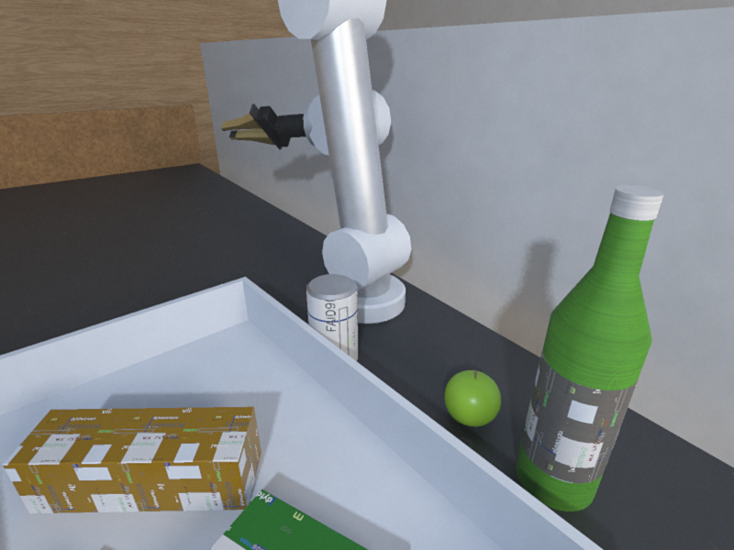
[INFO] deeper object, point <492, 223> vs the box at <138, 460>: point <492, 223>
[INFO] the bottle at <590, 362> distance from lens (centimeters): 33.4
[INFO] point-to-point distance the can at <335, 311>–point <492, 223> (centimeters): 34.1
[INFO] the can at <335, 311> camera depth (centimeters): 53.7
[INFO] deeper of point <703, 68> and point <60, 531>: point <703, 68>
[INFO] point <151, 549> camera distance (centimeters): 37.3
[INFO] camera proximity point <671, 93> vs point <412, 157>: point <671, 93>
